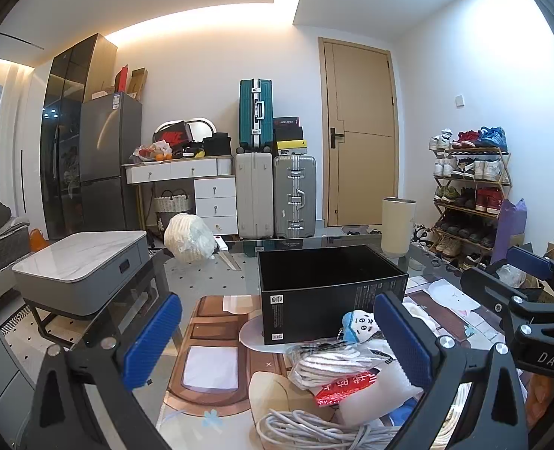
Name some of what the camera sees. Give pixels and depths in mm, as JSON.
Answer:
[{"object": "grey low table", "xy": [81, 265], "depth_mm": 591}, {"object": "open black box", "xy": [328, 288], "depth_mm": 224}, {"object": "red packet", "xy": [343, 385], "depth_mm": 137}]

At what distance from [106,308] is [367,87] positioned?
2.755m

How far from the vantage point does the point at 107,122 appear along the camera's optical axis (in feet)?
4.747

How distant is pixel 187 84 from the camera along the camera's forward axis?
191.1 centimetres

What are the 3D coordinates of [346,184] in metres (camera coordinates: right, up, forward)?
(0.734, 0.429, 2.327)

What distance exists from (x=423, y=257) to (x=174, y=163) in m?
1.779

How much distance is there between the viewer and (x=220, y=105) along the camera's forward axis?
2.007 m

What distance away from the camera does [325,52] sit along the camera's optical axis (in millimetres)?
1937

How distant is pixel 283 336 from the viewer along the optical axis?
23.3 centimetres

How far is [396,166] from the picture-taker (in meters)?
2.315

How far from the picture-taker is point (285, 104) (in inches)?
81.33

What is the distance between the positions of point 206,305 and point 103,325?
168 millimetres

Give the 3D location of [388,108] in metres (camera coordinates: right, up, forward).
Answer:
(1.270, 1.331, 2.146)

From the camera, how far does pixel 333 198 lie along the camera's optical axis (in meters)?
2.352

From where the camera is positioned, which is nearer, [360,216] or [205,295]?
[205,295]

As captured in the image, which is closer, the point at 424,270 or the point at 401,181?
the point at 424,270

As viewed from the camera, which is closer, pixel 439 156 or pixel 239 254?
pixel 239 254

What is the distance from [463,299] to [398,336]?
1.105 ft
